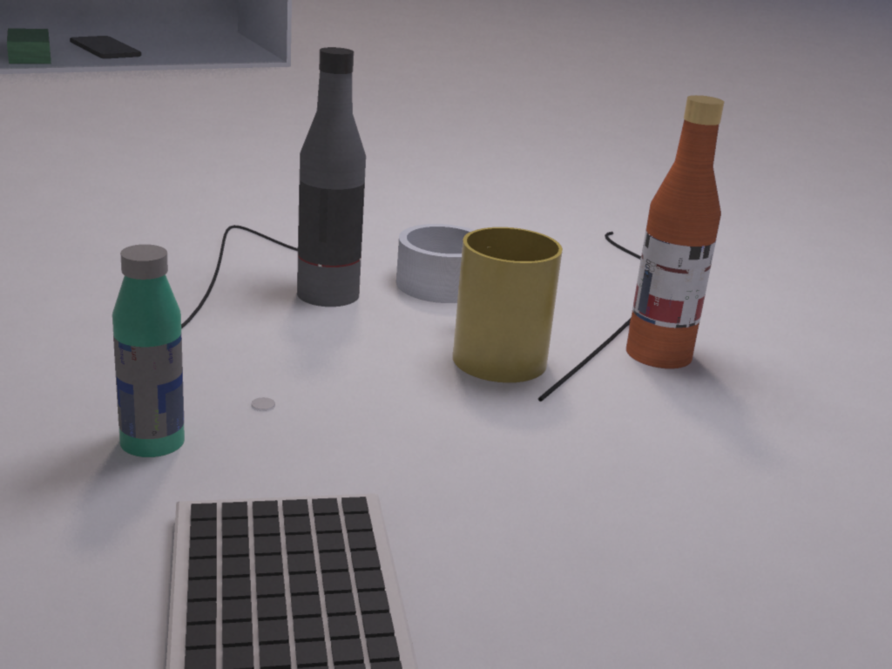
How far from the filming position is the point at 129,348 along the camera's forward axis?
0.713 metres

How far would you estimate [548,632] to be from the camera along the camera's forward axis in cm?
61.7

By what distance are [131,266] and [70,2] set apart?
1487 millimetres

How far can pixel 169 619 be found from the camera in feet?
1.917

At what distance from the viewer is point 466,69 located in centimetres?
203.5

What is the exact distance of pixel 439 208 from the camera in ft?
4.212

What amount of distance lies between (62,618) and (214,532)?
98mm

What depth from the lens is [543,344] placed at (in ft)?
2.935

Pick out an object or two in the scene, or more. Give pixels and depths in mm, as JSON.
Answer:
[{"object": "mug", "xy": [506, 303], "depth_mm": 861}]

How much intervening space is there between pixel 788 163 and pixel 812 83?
2.227ft

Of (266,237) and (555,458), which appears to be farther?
(266,237)

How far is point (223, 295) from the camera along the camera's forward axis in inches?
39.60

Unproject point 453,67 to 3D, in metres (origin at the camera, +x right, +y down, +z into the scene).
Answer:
(0.014, -0.509, 2.040)

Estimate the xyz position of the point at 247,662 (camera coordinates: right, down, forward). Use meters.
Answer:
(-0.103, 0.170, 0.553)

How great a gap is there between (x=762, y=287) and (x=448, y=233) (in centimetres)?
34.1

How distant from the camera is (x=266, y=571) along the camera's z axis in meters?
0.621

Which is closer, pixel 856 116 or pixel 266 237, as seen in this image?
pixel 266 237

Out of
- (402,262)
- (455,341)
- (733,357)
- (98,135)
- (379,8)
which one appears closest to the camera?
(455,341)
